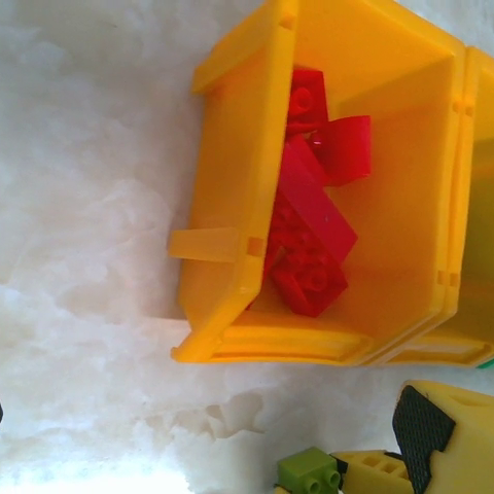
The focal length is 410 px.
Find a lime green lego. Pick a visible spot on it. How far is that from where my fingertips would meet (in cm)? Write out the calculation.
Where the fingertips would meet: at (195, 398), depth ≈ 9.4 cm
Lime green lego: at (309, 470), depth ≈ 24.2 cm
Forward = object depth - fingertip depth = 24.2 - 9.4 = 14.8 cm
Right of the fingertips ≈ 7.0 cm
Down from the fingertips ≈ 9.8 cm
Distance = √(forward² + right² + down²) = √(14.8² + 7.0² + 9.8²) = 19.1 cm
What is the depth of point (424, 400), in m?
0.083
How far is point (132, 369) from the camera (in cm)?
21.1
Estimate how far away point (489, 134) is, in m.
0.288
